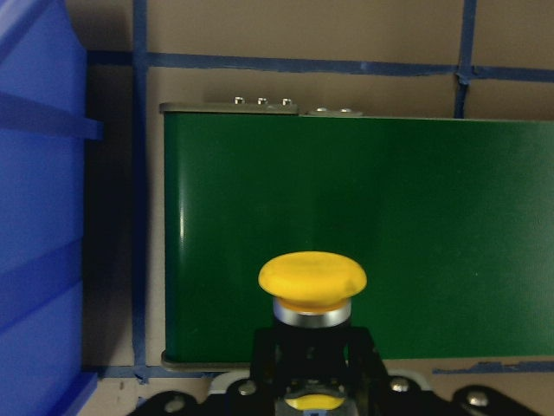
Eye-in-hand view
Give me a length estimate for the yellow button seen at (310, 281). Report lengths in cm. It's 4.0 centimeters long.
